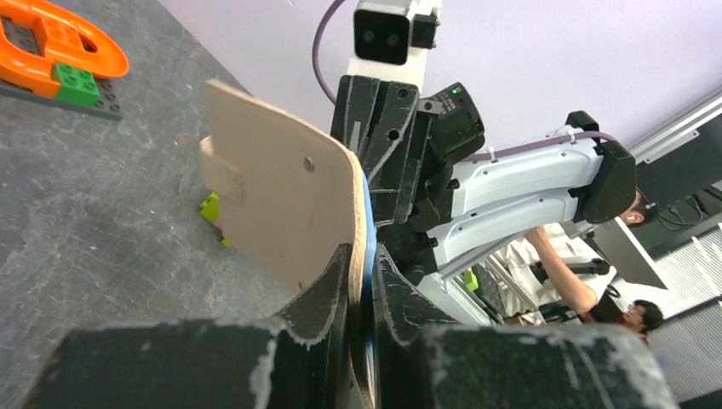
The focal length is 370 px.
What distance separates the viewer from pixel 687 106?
0.676m

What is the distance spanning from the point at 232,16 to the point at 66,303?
1.912 ft

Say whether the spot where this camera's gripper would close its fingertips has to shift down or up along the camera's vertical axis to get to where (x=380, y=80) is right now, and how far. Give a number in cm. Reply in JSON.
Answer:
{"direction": "up", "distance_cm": 10.9}

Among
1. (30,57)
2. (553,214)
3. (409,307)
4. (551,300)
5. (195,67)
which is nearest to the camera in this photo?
(409,307)

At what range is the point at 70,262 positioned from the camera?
0.281m

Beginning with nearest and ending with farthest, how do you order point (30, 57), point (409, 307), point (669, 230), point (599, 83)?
point (409, 307) < point (30, 57) < point (599, 83) < point (669, 230)

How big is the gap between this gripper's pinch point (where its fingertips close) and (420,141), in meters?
0.158

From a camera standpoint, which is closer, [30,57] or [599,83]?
[30,57]

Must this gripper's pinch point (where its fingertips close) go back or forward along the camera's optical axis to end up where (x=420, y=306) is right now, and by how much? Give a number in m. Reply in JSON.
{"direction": "back", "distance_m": 0.066}

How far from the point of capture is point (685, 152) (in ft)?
2.643

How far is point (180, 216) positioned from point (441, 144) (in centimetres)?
28.2

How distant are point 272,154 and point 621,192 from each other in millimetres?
445

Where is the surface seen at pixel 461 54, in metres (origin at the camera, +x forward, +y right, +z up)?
(0.667, 0.171, 0.275)

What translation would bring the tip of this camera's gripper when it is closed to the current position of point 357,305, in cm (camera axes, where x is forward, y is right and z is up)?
(-5.8, 0.0, -0.6)

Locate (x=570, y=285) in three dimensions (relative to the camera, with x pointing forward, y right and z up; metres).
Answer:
(1.245, 0.692, -0.271)

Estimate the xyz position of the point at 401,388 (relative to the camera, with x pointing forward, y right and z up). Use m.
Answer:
(0.030, 0.003, -0.015)

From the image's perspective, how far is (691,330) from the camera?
3.698 metres

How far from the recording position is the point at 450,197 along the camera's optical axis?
400mm

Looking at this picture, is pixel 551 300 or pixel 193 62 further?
pixel 551 300

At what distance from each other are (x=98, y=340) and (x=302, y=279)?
0.168 metres

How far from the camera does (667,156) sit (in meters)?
0.818

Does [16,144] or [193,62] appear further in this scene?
[193,62]

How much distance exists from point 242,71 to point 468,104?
0.529m

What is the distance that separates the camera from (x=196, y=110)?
528 millimetres

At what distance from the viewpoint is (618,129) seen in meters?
0.705

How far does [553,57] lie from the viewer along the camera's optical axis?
65.8cm

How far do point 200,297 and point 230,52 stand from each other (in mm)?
523
